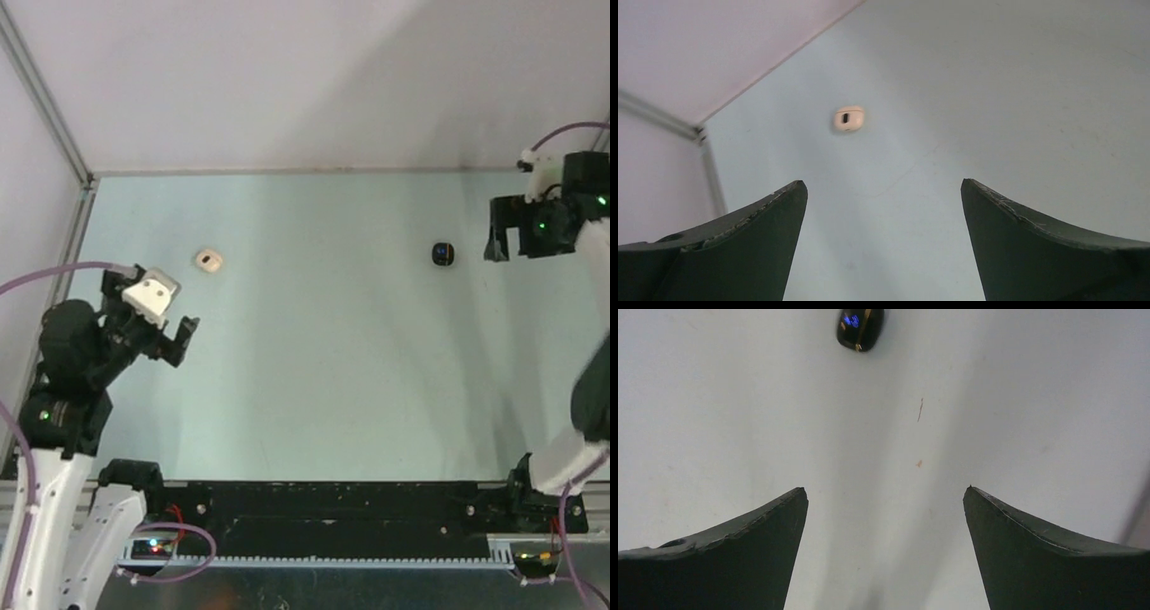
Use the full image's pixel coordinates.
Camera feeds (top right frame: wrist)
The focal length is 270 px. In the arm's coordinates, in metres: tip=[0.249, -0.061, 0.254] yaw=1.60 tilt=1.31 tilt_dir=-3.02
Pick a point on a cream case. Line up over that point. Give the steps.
Cream case: pixel (847, 119)
Going straight down, the gripper lands at: (945, 236)
Error right in the image ≈ -0.146 m
Error up in the image ≈ 0.201 m
Image right, in the arm's axes = (cos(yaw), sin(yaw)) = (cos(1.60), sin(1.60)) = (-0.029, 1.000)
Image up, in the arm's axes = (-sin(yaw), cos(yaw)) = (-1.000, -0.029)
Move = error right · image right + error up · image up = -0.146 · (-0.029, 1.000) + 0.201 · (-1.000, -0.029) = (-0.197, -0.152) m
New position = tip + move = (0.249, -0.061) + (-0.197, -0.152) = (0.052, -0.213) m
Length of the move = √((-0.197)² + (-0.152)²) = 0.249 m
Lined up before moving (within 0.02 m)? 0.249 ≥ 0.02, so no
